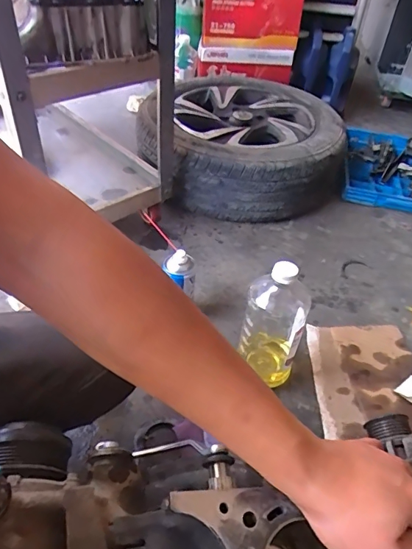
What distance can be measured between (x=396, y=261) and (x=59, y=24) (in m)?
0.96

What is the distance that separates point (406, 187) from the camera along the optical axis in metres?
1.38

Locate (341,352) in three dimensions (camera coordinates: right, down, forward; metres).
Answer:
(0.288, 0.167, 0.928)

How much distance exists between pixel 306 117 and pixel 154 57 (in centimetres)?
65.0

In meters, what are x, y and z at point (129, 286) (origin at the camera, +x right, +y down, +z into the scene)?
(-0.046, 0.007, 0.262)

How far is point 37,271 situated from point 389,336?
2.926ft

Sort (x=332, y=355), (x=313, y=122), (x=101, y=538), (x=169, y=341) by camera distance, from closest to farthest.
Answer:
(x=169, y=341)
(x=101, y=538)
(x=332, y=355)
(x=313, y=122)

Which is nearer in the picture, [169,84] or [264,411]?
[264,411]

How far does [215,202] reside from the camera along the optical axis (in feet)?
3.92

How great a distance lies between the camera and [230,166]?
114.6cm

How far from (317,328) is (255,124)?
696 millimetres

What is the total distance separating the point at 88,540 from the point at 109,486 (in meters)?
0.05

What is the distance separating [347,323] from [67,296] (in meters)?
0.85

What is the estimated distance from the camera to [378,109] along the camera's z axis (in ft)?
6.32

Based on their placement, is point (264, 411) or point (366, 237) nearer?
point (264, 411)

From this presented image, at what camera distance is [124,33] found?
817mm

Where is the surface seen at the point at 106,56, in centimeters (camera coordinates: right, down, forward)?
(-18.7, -41.0, 81.8)

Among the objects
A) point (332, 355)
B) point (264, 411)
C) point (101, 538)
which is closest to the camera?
point (264, 411)

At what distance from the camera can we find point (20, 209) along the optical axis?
0.24 meters

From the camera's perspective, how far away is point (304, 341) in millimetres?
943

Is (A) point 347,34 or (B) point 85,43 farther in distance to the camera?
(A) point 347,34

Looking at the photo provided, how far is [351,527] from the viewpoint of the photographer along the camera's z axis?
305 millimetres

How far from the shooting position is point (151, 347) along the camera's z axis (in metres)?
0.28
